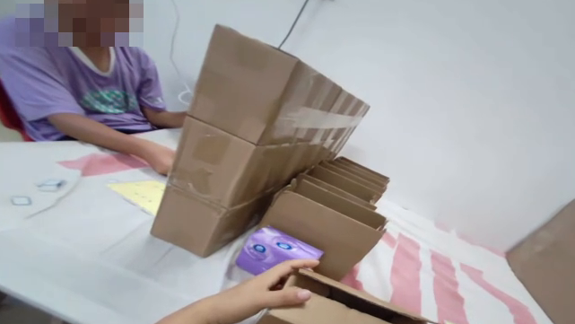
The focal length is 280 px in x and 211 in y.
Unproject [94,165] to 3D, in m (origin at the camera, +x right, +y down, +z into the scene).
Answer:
(-0.418, 0.024, 0.737)

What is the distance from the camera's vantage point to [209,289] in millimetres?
419

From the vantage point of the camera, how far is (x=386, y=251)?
2.372 ft

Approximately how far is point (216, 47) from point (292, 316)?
1.328ft

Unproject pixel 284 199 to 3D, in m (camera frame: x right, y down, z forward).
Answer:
(-0.004, 0.087, 0.503)

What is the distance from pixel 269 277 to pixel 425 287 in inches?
20.90

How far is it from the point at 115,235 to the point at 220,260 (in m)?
0.179

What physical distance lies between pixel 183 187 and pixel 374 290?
1.498 feet

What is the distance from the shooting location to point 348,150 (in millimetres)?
1330

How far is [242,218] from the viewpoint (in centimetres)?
53.5

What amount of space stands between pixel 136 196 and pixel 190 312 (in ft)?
1.487

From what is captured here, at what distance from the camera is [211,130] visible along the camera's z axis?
0.431m

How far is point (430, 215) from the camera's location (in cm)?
122.2

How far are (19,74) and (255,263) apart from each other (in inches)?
32.58

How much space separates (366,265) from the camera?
61.6cm

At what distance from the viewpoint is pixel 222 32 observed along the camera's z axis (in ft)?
1.298

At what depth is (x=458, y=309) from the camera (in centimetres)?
53.6

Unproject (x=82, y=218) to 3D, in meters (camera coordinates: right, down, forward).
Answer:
(-0.344, 0.134, 0.539)
